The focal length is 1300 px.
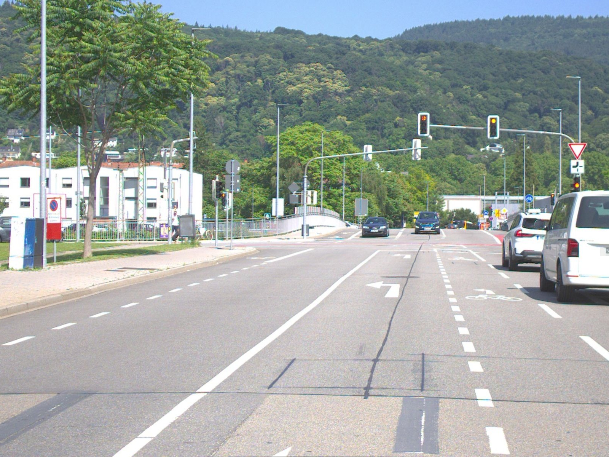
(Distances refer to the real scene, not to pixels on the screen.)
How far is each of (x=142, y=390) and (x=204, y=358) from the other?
2.42 metres

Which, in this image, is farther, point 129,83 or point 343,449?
point 129,83

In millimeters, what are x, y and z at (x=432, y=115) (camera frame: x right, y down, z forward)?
(5815, -5093, 58960)

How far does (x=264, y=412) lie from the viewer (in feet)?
32.3

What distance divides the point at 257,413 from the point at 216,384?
155 cm

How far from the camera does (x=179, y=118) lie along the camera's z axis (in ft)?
127

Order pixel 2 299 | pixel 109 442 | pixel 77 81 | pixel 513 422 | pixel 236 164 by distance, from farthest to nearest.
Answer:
pixel 236 164 > pixel 77 81 > pixel 2 299 > pixel 513 422 > pixel 109 442

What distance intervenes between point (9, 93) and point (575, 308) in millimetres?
22005

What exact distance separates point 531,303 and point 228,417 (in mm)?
13405

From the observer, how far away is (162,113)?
38738 millimetres

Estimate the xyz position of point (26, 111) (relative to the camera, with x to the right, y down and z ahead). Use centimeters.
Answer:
(-824, -345, 3859)

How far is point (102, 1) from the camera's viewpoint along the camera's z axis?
38.1 metres

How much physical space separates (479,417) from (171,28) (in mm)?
30126

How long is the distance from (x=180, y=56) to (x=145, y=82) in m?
1.44

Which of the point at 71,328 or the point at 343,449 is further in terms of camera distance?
the point at 71,328

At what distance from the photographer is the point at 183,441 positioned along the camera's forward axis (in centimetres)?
860

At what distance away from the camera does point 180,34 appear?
38503mm

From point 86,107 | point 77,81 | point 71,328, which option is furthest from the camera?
point 86,107

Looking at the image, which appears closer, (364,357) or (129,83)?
(364,357)

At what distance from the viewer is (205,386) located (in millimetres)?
11372

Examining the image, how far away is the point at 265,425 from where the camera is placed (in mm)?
9227

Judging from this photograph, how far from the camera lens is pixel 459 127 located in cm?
5949

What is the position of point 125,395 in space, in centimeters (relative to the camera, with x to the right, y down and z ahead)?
(-149, 138, 1087)
